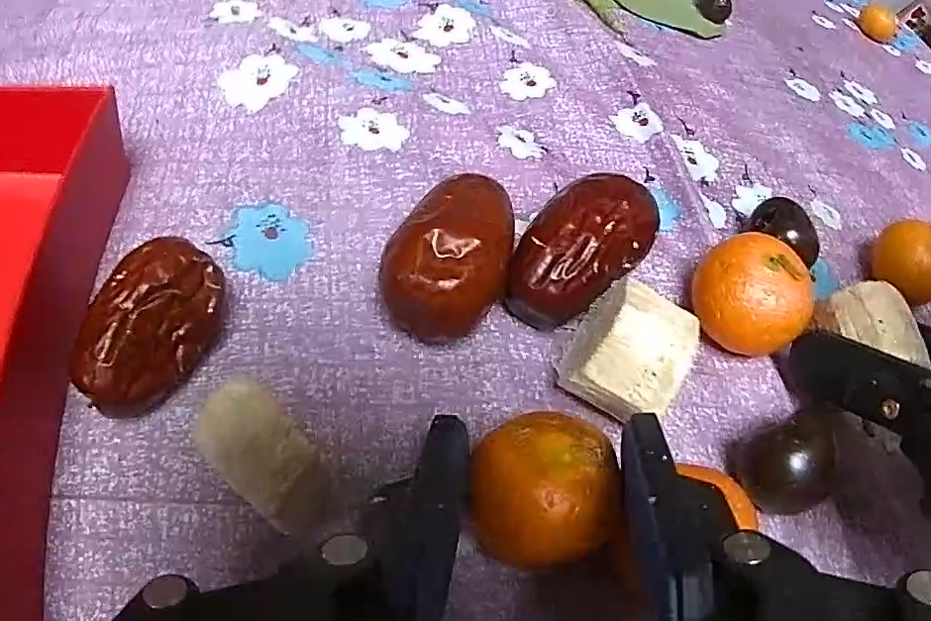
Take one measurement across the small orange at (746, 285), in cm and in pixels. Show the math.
True size ≈ 3.4 cm
Endpoints: (722, 243), (782, 347)
Size in pixels = √((782 - 722)² + (347 - 243)²) = 120 px
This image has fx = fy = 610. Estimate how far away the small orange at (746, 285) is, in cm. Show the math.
Distance from the camera = focal length · true size / size in pixels = 610 · 3.4 / 120 = 17.3 cm
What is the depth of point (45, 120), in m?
0.126
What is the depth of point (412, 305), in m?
0.137
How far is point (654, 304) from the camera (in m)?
0.141
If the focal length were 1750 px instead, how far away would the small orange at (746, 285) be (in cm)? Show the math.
Distance from the camera = focal length · true size / size in pixels = 1750 · 3.4 / 120 = 49.6 cm
